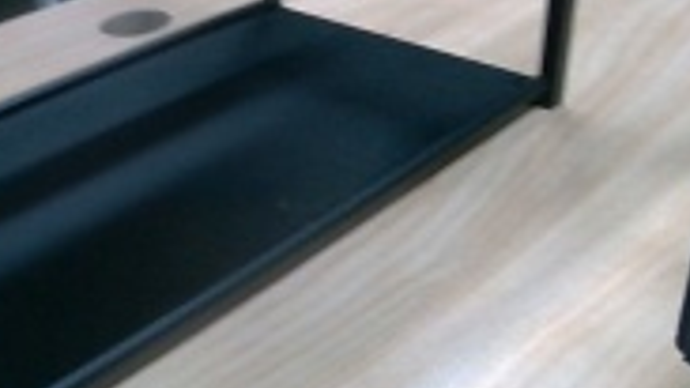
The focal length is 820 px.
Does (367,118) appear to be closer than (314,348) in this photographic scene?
No

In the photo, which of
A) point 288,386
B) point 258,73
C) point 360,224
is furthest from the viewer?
point 258,73

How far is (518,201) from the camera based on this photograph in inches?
10.13

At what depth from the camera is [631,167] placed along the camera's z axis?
0.895 ft

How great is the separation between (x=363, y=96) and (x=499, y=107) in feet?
0.160

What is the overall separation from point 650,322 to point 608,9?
0.664 feet

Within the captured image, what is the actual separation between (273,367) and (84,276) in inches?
2.43

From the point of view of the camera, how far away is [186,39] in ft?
1.189

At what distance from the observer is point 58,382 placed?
0.190 meters

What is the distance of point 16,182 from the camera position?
266mm

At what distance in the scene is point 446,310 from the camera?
21.8 cm

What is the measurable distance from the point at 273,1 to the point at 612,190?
194 millimetres

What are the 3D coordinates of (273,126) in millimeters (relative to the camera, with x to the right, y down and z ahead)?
(-26, -24, 292)

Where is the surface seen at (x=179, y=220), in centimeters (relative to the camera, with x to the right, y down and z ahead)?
(-5.1, 0.8, 24.7)

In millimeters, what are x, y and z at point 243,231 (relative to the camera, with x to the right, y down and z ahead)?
(-30, 11, 241)

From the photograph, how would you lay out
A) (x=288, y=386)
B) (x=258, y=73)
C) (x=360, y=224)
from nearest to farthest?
1. (x=288, y=386)
2. (x=360, y=224)
3. (x=258, y=73)

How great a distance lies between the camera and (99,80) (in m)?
0.332

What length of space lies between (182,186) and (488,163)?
9.8 cm

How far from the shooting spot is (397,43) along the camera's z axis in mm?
349

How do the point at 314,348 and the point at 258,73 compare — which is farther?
the point at 258,73

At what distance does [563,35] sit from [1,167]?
0.650ft

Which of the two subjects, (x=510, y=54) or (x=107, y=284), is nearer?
(x=107, y=284)

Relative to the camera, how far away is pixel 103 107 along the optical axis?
31.2 centimetres
